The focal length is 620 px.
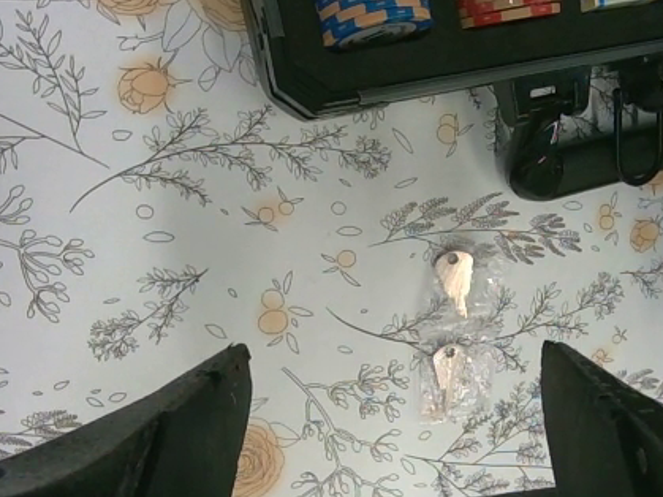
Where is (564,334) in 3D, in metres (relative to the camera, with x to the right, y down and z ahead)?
(0.121, 0.045, 0.310)

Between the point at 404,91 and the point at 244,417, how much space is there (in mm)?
130

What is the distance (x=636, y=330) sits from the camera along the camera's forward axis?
0.32 metres

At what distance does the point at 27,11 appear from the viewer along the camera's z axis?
24.0cm

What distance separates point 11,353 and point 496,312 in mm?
209

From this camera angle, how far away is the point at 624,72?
0.27m

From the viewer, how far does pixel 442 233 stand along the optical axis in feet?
0.94

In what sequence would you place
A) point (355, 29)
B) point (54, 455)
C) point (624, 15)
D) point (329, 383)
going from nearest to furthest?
point (54, 455), point (355, 29), point (624, 15), point (329, 383)

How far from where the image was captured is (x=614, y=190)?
307 millimetres

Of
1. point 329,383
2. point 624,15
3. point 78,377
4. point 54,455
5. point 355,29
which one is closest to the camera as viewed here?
point 54,455

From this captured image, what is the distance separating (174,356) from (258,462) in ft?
0.20

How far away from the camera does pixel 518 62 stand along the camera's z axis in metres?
0.23

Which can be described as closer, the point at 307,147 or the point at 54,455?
the point at 54,455

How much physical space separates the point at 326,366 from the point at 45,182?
135mm

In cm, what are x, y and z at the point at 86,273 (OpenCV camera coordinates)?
(-9.5, 1.0, 25.4)

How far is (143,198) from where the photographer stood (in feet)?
0.84

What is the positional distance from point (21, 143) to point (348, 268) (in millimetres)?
135

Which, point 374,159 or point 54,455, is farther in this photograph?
point 374,159

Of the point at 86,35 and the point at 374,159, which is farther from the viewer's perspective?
the point at 374,159

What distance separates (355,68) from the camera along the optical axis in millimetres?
217

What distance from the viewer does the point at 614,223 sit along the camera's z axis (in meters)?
0.31

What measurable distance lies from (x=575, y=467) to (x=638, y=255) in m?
0.24

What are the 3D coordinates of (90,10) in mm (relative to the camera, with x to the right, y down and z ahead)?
(-88, -88, 245)
